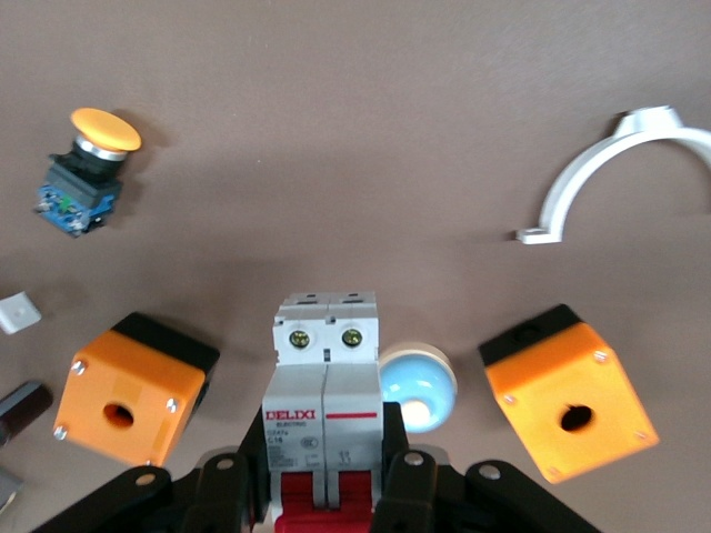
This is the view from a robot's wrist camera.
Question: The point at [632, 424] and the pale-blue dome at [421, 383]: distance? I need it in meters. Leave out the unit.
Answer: 0.13

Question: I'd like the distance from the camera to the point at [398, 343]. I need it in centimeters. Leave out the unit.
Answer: 32

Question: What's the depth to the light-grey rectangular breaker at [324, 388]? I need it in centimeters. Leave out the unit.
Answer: 13

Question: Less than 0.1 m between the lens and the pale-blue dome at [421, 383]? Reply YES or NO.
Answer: NO

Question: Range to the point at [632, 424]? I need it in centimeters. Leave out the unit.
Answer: 26

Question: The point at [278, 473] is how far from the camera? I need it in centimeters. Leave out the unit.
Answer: 13

